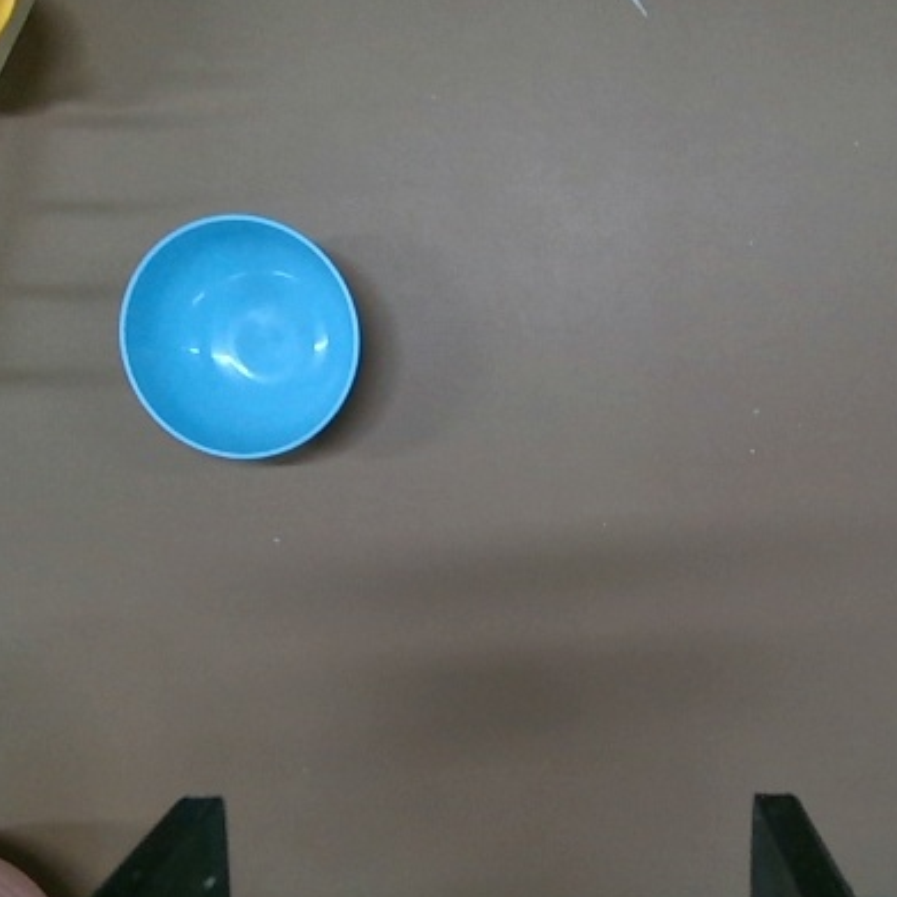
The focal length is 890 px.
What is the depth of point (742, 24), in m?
0.520
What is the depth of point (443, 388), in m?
0.549
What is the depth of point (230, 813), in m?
0.585
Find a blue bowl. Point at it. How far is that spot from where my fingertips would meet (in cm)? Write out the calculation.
Where the fingertips would meet: at (493, 814), depth: about 16.4 cm
Blue bowl: at (237, 324), depth: about 53.3 cm
Ahead = object depth - fingertip depth = 53.3 - 16.4 = 36.9 cm
Right of the fingertips: about -17.7 cm
Down from the fingertips: about -15.5 cm
Straight-line distance = sqrt(ahead^2 + right^2 + down^2) = sqrt(36.9^2 + (-17.7)^2 + (-15.5)^2) = 43.8 cm
